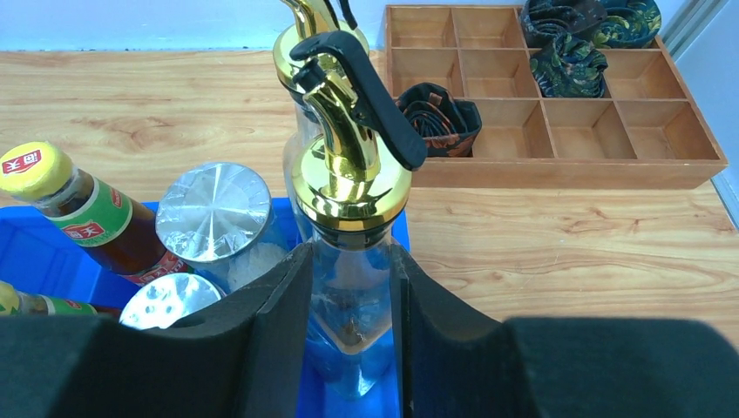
The side-to-side move that centers the gripper on the blue divided bin seen at (47, 267) is two hundred ninety-three millimetres to the left.
The axial distance from the jaws to the blue divided bin seen at (47, 267) is ninety-eight millimetres.
